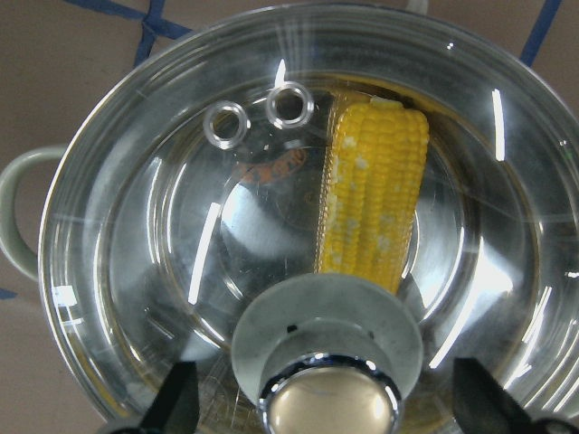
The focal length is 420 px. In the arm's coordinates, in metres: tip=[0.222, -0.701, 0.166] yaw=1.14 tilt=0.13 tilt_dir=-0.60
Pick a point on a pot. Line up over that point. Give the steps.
Pot: at (161, 243)
Going straight down, the gripper lands at: (322, 368)
Gap right in the picture: about -0.092 m
Gap up in the picture: about 0.020 m
Picture right, in the arm's axes = (cos(yaw), sin(yaw)) = (cos(1.14), sin(1.14)) = (0.418, 0.909)
Picture up, in the arm's axes = (-sin(yaw), cos(yaw)) = (-0.909, 0.418)
Move = gap right * picture right + gap up * picture up = -0.092 * (0.418, 0.909) + 0.020 * (-0.909, 0.418) = (-0.057, -0.075) m
Goal = tip + move = (0.222, -0.701) + (-0.057, -0.075) = (0.165, -0.776) m
Length of the move = sqrt((-0.057)^2 + (-0.075)^2) = 0.094 m
Lined up before moving (within 0.02 m)? 0.094 >= 0.02, so no
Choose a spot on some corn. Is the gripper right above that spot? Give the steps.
Corn: at (376, 157)
Going straight down, the gripper lands at: (322, 368)
Gap right in the picture: about 0.030 m
Gap up in the picture: about 0.072 m
Picture right, in the arm's axes = (cos(yaw), sin(yaw)) = (cos(1.14), sin(1.14)) = (0.418, 0.909)
Picture up, in the arm's axes = (-sin(yaw), cos(yaw)) = (-0.909, 0.418)
Move = gap right * picture right + gap up * picture up = 0.030 * (0.418, 0.909) + 0.072 * (-0.909, 0.418) = (-0.053, 0.057) m
Goal = tip + move = (0.222, -0.701) + (-0.053, 0.057) = (0.169, -0.644) m
Length of the move = sqrt((-0.053)^2 + 0.057^2) = 0.078 m
Lined up (within 0.02 m)? 0.078 >= 0.02, so no
